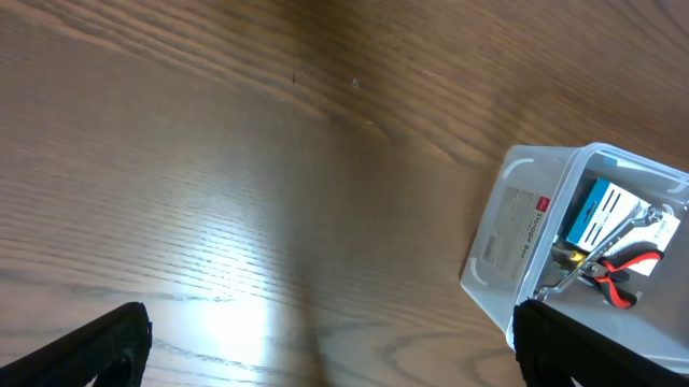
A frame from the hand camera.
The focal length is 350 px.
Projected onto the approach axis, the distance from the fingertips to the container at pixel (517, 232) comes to 19.4 centimeters.
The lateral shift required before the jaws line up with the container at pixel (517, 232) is 15.2 centimeters right.
